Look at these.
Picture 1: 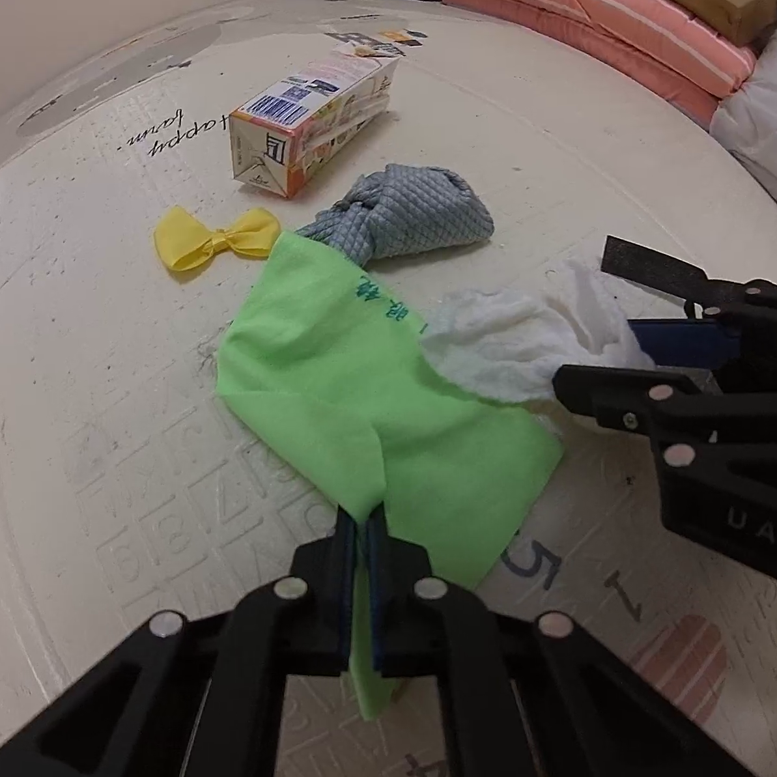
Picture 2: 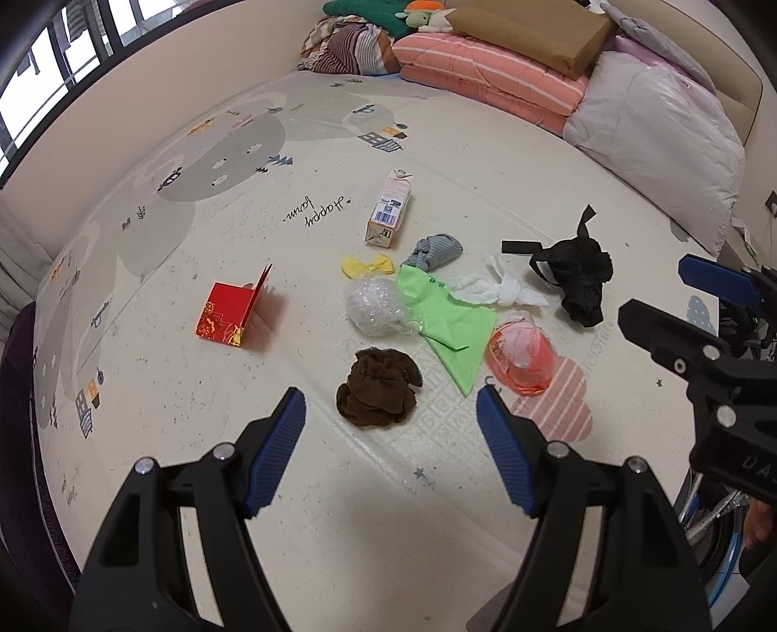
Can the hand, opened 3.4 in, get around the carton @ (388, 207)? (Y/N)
Y
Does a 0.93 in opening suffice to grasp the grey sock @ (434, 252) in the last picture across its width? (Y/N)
N
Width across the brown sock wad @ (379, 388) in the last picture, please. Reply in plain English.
To fit around the brown sock wad @ (379, 388) in the last picture, the fingers should spread 2.8 in.
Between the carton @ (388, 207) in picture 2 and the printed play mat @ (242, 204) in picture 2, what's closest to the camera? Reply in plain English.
Weighing the carton @ (388, 207) in picture 2 against the printed play mat @ (242, 204) in picture 2 for camera distance, the nearer is the carton.
